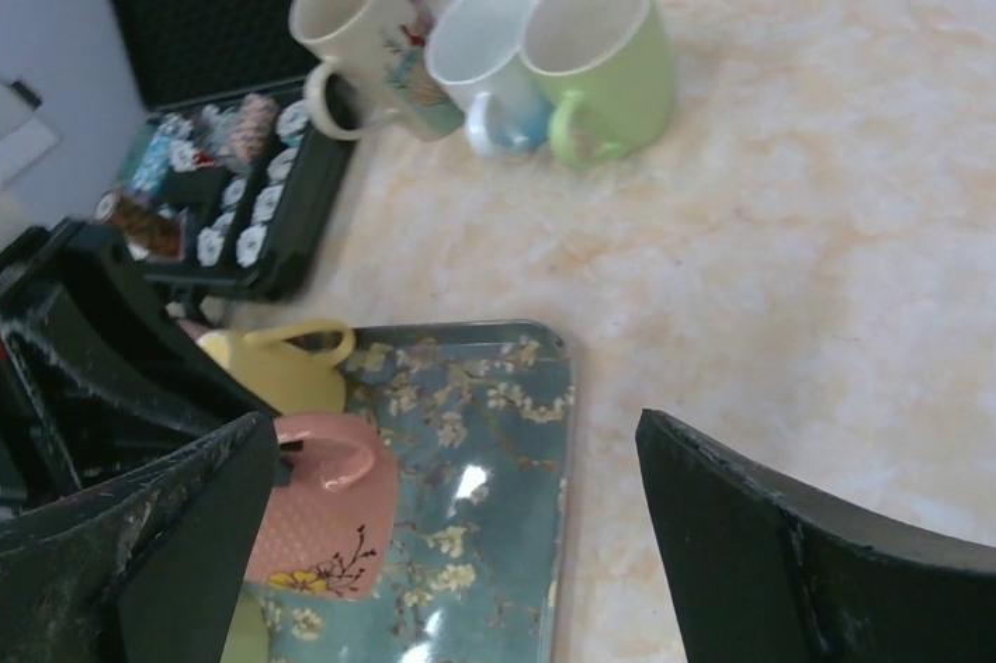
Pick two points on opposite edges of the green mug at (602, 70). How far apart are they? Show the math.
Actual size ≈ 8.0 cm
Opposite edges: (544, 90), (670, 49)
Size in the image = √((670 − 544)² + (90 − 49)²) = 133 px
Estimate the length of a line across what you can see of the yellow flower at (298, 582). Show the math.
Actual size ≈ 2.5 cm
Opposite edges: (270, 582), (326, 582)
Size in the image = 326 − 270 = 56 px
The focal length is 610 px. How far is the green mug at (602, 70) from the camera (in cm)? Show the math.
Distance = focal length × actual size / size in the image = 610 × 8.0 / 133 = 36.7 cm
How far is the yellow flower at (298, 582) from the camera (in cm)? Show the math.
Distance = focal length × actual size / size in the image = 610 × 2.5 / 56 = 27.2 cm
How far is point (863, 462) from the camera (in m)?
0.302
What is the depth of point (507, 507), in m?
0.386
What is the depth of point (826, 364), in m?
0.325
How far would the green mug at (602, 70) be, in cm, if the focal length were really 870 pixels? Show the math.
Distance = focal length × actual size / size in the image = 870 × 8.0 / 133 = 52.3 cm
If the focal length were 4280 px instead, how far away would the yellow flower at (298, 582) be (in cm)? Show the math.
Distance = focal length × actual size / size in the image = 4280 × 2.5 / 56 = 191.1 cm
